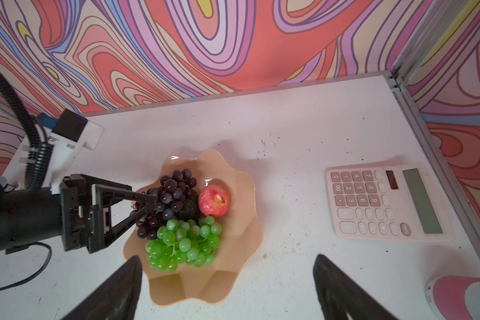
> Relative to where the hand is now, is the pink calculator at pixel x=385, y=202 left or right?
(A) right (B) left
A
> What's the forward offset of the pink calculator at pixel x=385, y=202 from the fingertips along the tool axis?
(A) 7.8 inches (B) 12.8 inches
A
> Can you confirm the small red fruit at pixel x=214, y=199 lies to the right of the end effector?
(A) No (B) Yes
A
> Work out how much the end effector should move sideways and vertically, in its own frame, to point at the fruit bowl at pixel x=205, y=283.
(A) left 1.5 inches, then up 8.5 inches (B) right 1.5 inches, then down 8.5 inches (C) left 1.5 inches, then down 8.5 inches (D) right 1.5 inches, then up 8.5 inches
C
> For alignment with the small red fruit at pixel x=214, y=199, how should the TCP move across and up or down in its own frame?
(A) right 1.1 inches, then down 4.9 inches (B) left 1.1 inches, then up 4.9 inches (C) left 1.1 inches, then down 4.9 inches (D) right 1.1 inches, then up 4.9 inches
C
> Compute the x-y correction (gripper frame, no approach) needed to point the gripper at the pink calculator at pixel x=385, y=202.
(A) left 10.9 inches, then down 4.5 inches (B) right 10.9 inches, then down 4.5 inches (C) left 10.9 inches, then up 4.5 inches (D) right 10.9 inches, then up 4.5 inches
B
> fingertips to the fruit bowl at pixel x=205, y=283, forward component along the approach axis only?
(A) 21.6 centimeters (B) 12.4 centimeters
B
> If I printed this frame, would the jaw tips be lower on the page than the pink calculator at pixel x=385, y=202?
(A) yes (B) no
A
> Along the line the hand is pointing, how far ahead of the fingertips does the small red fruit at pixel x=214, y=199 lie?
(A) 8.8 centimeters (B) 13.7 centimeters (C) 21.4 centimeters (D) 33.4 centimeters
C
